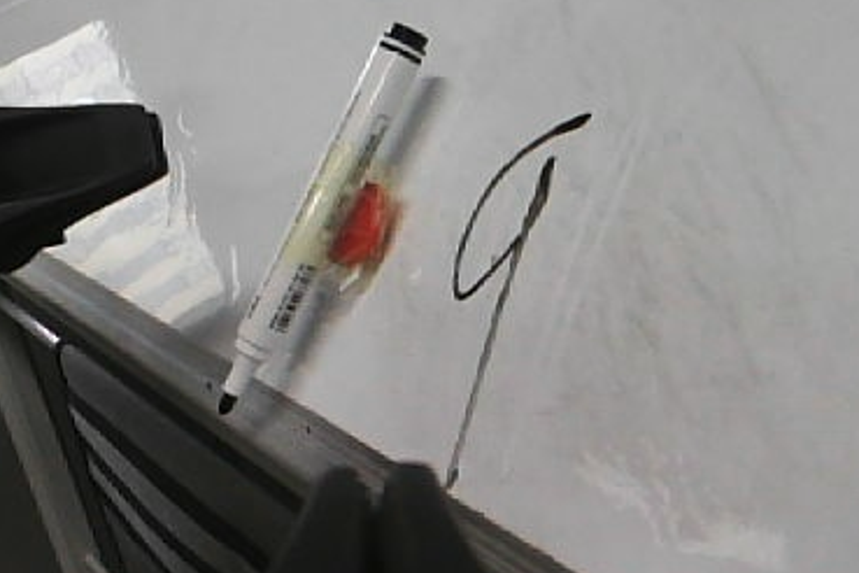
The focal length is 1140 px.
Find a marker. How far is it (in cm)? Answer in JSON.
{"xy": [378, 98], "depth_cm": 35.6}
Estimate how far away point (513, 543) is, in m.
0.29
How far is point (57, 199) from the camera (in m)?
0.34
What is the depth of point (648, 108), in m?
0.30
